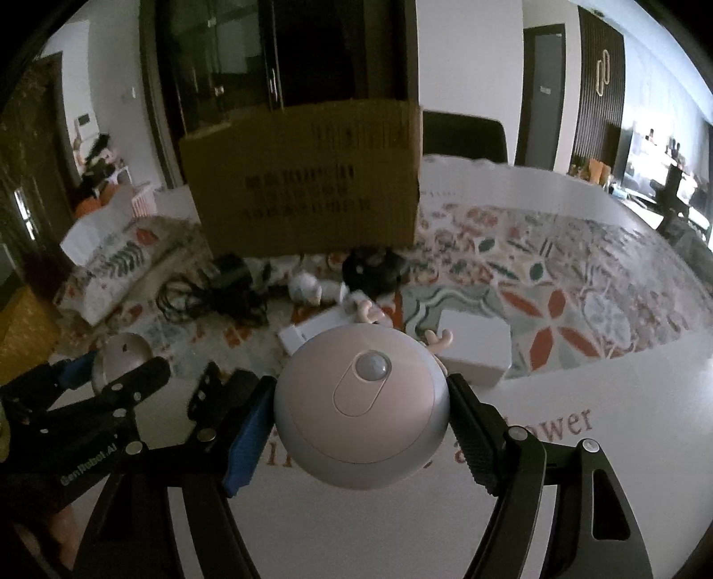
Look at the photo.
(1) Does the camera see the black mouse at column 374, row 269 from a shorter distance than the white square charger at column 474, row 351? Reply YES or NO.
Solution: NO
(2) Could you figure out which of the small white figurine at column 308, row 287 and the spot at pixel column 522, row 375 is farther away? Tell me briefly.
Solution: I think the small white figurine at column 308, row 287.
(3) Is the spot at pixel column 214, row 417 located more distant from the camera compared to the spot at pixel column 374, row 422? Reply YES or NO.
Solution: YES
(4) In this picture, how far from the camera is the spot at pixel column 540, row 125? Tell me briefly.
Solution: The spot at pixel column 540, row 125 sits about 2.122 m away.
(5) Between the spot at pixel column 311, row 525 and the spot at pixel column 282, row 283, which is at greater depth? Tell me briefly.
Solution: The spot at pixel column 282, row 283 lies farther out.
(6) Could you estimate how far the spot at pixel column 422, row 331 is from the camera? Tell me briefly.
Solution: Roughly 0.209 m from the viewpoint.
